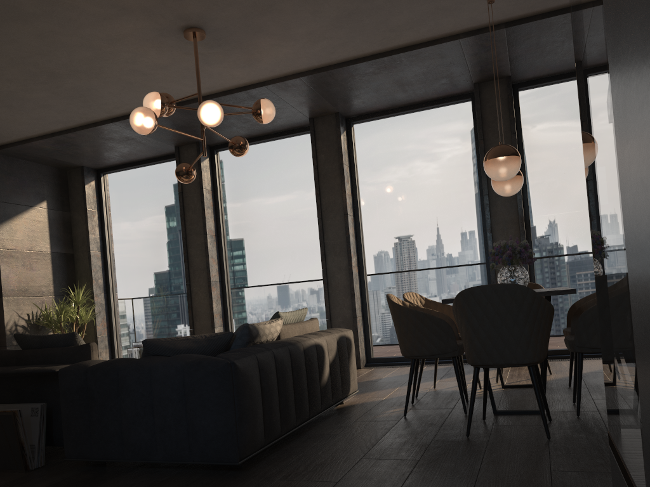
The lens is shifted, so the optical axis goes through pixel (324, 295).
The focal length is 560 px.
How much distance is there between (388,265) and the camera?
6.67 m

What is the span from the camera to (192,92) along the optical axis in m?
5.72

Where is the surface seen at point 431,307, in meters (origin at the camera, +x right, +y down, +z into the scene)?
(0.90, 0.11, 4.73)

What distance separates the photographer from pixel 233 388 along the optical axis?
8.98 ft

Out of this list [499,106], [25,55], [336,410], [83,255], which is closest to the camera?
[336,410]

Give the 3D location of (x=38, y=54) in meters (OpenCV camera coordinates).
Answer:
(-2.36, -1.99, 4.63)

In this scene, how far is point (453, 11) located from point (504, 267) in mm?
2164

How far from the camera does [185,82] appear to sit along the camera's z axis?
5.45m

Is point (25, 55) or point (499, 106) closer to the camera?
point (25, 55)

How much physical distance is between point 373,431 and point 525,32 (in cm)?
374

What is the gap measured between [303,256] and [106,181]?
3279 millimetres

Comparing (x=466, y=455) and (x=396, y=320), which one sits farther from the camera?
(x=396, y=320)

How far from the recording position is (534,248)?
6093 millimetres

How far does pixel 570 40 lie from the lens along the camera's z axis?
5122 millimetres

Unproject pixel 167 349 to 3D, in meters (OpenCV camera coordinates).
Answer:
(-0.87, 0.30, 3.10)

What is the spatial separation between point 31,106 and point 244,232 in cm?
276

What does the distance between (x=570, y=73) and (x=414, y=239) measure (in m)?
2.38

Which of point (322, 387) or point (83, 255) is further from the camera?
point (83, 255)

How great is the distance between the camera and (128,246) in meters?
8.00

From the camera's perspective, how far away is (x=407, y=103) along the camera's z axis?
6434 mm

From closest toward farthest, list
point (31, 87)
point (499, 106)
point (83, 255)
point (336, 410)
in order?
point (336, 410) → point (31, 87) → point (499, 106) → point (83, 255)

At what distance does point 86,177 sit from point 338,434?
20.3ft

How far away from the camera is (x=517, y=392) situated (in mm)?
4264
